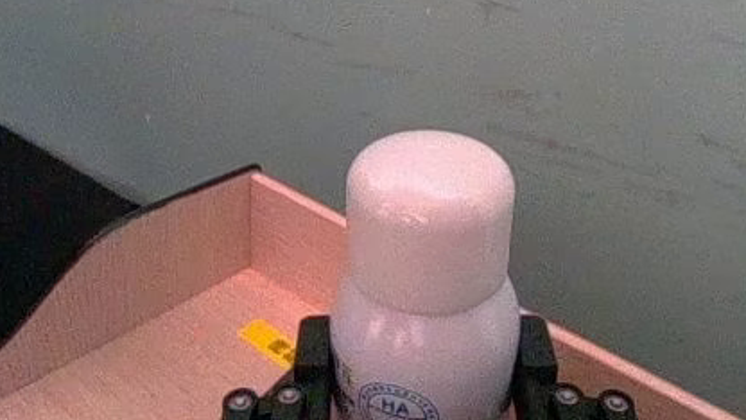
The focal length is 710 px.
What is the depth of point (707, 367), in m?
0.318
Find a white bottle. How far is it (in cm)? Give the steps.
Location: (424, 316)
Endpoints: (332, 315), (516, 310)
Apparent span = sqrt((516 - 332)^2 + (315 - 310)^2) = 184 px
Physical span ≈ 3.8 cm
Distance from the camera = focal length * physical span / apparent span = 710 * 3.8 / 184 = 14.7 cm
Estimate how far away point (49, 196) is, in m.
0.564
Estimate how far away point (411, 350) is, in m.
0.135
